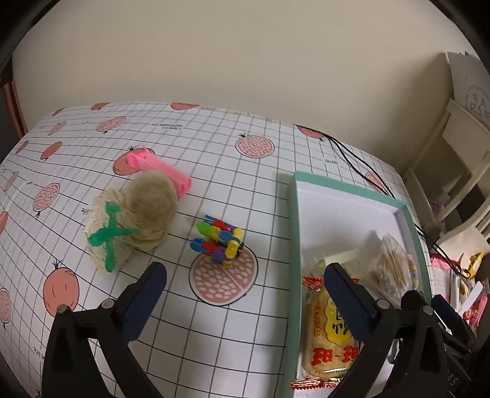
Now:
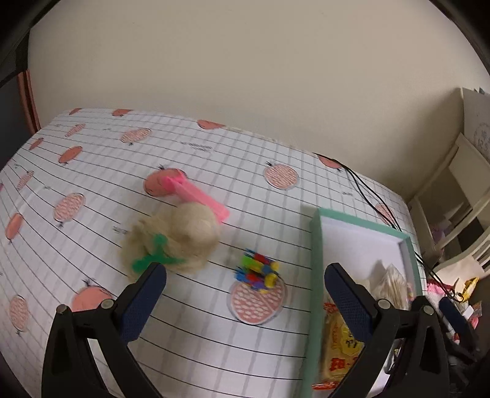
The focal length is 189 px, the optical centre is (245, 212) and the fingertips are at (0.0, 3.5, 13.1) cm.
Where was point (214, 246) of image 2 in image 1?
[174, 217]
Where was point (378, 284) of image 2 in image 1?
[374, 257]
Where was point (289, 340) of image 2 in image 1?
[263, 325]
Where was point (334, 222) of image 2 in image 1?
[316, 188]
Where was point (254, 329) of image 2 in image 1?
[220, 311]
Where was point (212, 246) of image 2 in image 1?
[172, 217]
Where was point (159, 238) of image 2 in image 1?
[113, 209]
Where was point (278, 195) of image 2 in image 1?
[250, 164]
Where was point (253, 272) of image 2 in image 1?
[212, 241]
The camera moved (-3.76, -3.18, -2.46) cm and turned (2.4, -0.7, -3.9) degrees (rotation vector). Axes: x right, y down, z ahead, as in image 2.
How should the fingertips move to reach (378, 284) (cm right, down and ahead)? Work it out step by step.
Match in image 1: (374, 257)
Lens distortion: too large to triangulate
Depth by eye ~ 21.4 cm
Right of the camera ~ 19.9 cm
Down from the camera ~ 10.7 cm
Offset = (right, down, depth) - fingertips = (19.9, 10.7, 21.4) - (0.0, 3.5, 13.1) = (19.9, 7.2, 8.3) cm
Between the fingers? no
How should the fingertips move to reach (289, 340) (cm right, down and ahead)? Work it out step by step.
Match in image 1: (263, 325)
Lens distortion: too large to triangulate
Depth by eye ~ 17.2 cm
Right of the camera ~ 4.9 cm
Down from the camera ~ 14.3 cm
Offset = (right, down, depth) - fingertips = (4.9, 14.3, 17.2) - (0.0, 3.5, 13.1) = (4.9, 10.8, 4.1) cm
Between the fingers? no
